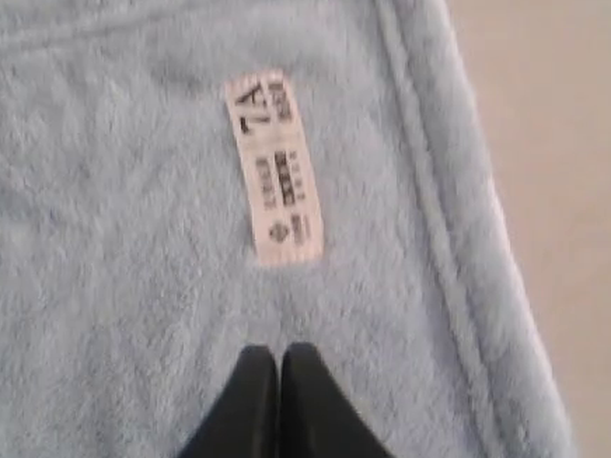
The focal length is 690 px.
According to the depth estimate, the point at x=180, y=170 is two hundred six millimetres from the camera.
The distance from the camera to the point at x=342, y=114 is two hundred nine millimetres.
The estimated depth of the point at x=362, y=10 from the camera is two hundred eighteen millimetres.
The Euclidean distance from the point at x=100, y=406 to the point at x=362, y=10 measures one hundred forty-two millimetres.
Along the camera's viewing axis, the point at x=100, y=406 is one hundred ninety millimetres out.
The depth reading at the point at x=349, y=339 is one hundred ninety-three millimetres.
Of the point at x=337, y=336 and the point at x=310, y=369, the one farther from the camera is the point at x=337, y=336.
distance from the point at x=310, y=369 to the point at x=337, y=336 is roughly eighty-seven millimetres
